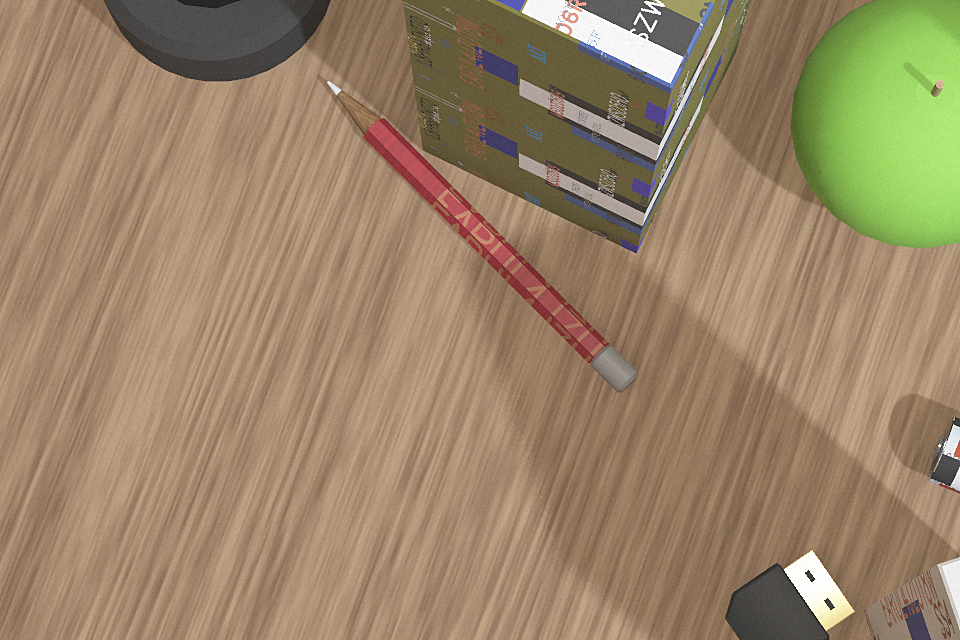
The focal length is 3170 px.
Operator: What distance separates the pencil located at (489, 244) from the camera?
A) 165 cm
B) 284 cm
C) 56 cm
D) 96 cm
Robot: D
Operator: Is the surface at (497, 239) more than 50 cm from where the picture was taken?
A) Yes
B) No
Robot: A
Operator: I'd like the distance from the camera to the surface at (681, 112).
A) 168 cm
B) 84 cm
C) 672 cm
D) 336 cm
Robot: B
Operator: I'm wondering how far the surface at (923, 77) is from the pencil located at (489, 244).
A) 5 cm
B) 14 cm
C) 3 cm
D) 8 cm
Robot: B
Operator: If I'm looking through this camera, how far away is the plug located at (788, 603)?
A) 94 cm
B) 183 cm
Robot: A
Operator: Give me the direct distance from the surface at (144, 223) to the plug located at (788, 603).
A) 23 cm
B) 11 cm
C) 48 cm
Robot: A
Operator: How long would a straight line from the surface at (497, 118) to the surface at (497, 239) be?
A) 9 cm
B) 6 cm
Robot: A
